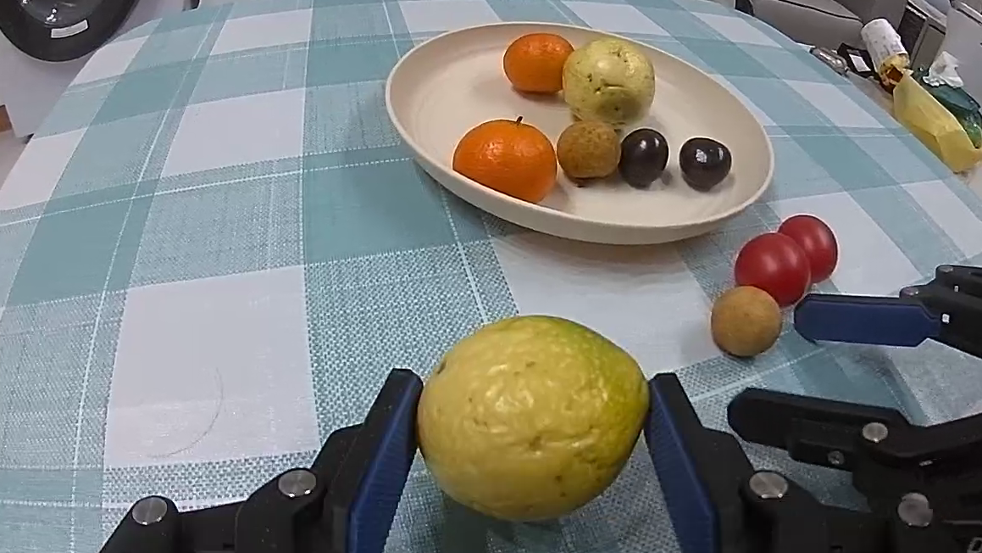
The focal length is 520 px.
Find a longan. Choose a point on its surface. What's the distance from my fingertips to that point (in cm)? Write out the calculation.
Where the fingertips would meet: at (533, 381), depth ≈ 13.1 cm
Longan: at (589, 149), depth ≈ 22.1 cm
Ahead = object depth − fingertip depth = 22.1 − 13.1 = 9.0 cm
Right of the fingertips ≈ 2.4 cm
Down from the fingertips ≈ -7.6 cm
Total distance = √(ahead² + right² + down²) = √(9.0² + 2.4² + (-7.6)²) = 12.0 cm
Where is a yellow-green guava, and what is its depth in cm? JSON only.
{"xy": [533, 429], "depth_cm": 9.5}
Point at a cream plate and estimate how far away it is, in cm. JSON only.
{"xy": [453, 75], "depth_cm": 28.7}
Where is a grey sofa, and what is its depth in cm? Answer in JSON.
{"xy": [804, 15], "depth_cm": 118.2}
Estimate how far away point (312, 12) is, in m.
0.368
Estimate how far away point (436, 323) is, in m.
0.175
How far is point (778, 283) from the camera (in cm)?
18.4
